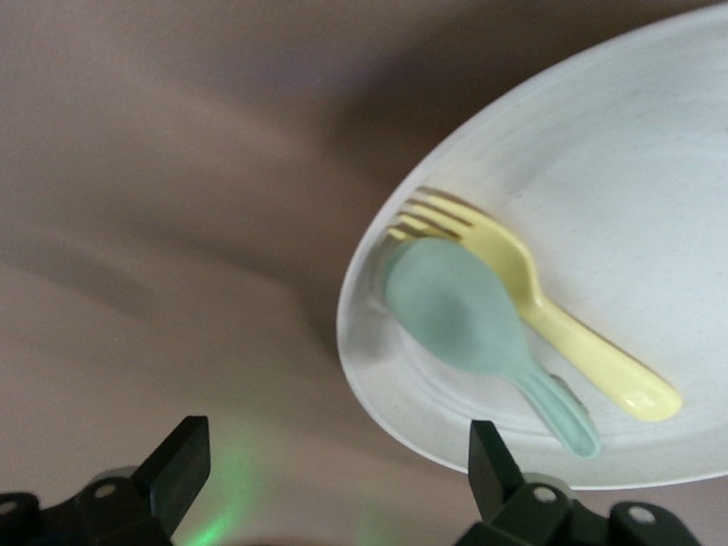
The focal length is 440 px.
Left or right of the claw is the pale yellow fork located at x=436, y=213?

right

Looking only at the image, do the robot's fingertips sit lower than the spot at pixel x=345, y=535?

no

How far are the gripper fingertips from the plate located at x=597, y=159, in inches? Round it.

5 in

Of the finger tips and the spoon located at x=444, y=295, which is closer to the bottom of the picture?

the finger tips

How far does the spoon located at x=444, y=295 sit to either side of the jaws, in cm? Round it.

right by 4 cm

